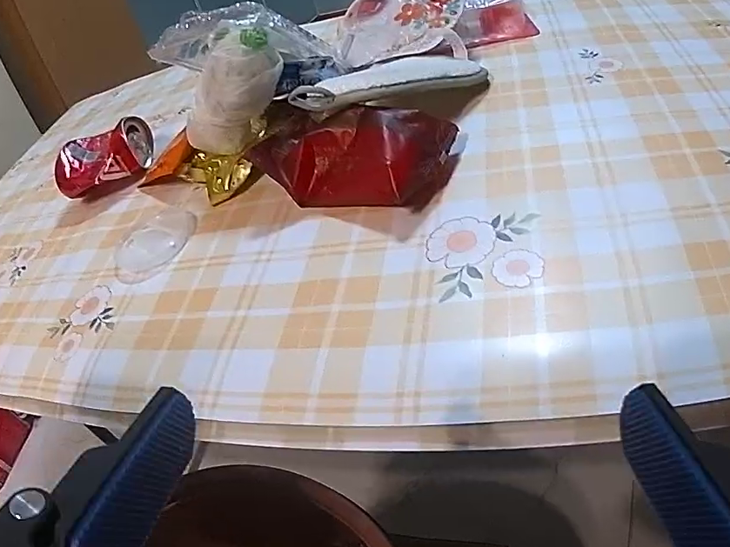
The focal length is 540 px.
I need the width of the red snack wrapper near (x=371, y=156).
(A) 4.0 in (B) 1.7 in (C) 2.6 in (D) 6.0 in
C
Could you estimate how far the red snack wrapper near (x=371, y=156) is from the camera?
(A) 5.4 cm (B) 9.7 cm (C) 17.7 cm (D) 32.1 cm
D
